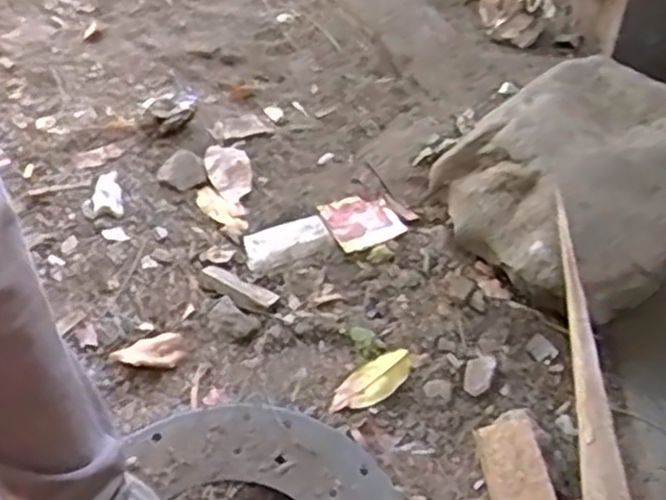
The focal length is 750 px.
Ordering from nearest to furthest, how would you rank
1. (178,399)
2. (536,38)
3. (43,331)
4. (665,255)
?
(43,331), (665,255), (178,399), (536,38)

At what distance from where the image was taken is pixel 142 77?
4.073 feet

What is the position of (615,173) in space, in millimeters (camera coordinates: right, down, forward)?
(292, -79, 776)

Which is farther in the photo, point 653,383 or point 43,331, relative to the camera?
point 653,383

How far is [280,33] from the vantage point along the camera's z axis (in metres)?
1.314

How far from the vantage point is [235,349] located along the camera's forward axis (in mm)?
857

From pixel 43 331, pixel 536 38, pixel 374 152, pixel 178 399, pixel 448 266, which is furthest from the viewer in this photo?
pixel 536 38

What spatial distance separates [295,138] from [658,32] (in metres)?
0.510

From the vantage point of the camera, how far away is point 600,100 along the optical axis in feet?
2.837

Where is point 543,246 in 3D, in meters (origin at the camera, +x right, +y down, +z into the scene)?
(0.216, -0.003, 0.771)

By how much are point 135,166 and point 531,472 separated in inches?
27.29

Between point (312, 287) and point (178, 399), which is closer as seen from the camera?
point (178, 399)

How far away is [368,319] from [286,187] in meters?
0.266

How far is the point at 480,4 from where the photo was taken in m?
1.251

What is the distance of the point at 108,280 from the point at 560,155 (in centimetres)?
55.1

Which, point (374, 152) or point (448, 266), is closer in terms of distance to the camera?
point (448, 266)

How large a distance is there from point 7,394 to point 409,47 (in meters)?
0.854

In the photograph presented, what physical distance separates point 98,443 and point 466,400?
0.373 meters

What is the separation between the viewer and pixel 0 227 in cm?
51.8

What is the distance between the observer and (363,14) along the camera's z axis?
50.70 inches

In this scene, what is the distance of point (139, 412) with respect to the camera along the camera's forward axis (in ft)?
2.650

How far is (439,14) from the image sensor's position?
127.0cm

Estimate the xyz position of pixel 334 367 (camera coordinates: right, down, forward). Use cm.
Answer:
(0.2, 13.0, 83.5)
